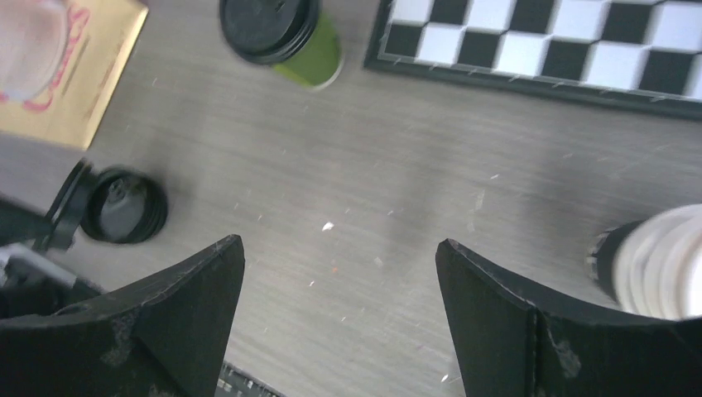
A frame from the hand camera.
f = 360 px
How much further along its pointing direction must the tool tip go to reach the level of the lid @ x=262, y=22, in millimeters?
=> About 212 mm.
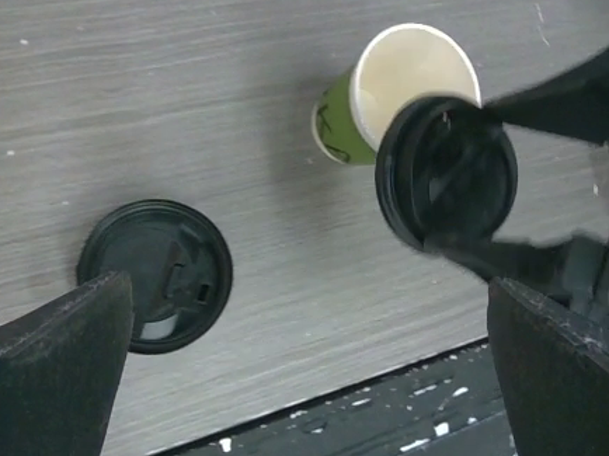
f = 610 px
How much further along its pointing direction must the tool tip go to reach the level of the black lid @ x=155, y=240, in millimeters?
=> About 150 mm.
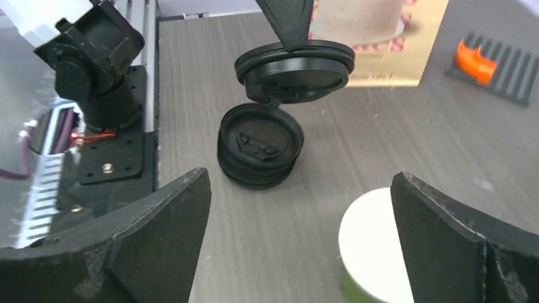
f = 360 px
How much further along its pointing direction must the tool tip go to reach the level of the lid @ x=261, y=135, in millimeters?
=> About 176 mm.
